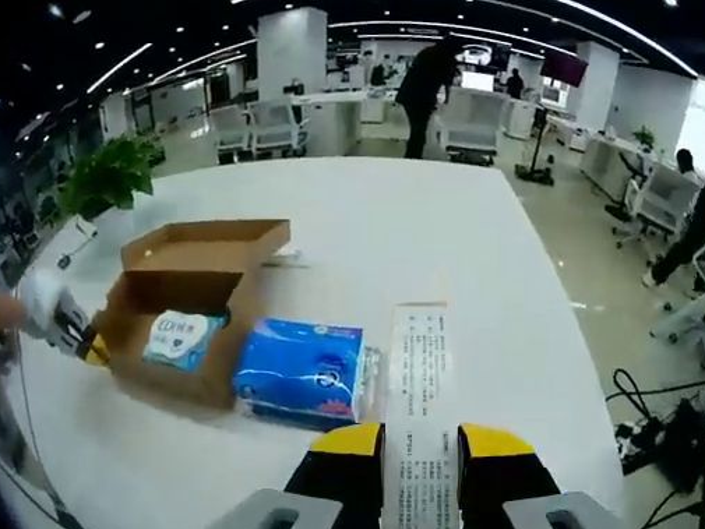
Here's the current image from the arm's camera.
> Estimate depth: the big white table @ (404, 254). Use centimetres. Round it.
53 cm or so.
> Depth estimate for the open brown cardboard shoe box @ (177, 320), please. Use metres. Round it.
The depth is 0.36 m.
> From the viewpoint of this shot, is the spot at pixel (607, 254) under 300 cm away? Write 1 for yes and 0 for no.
1
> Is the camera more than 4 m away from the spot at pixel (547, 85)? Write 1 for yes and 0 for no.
0
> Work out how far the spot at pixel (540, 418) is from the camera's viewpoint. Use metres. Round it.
The camera is 0.26 m from the spot at pixel (540, 418).
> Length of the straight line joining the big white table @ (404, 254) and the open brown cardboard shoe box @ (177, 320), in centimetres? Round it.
Roughly 39 cm in a straight line.
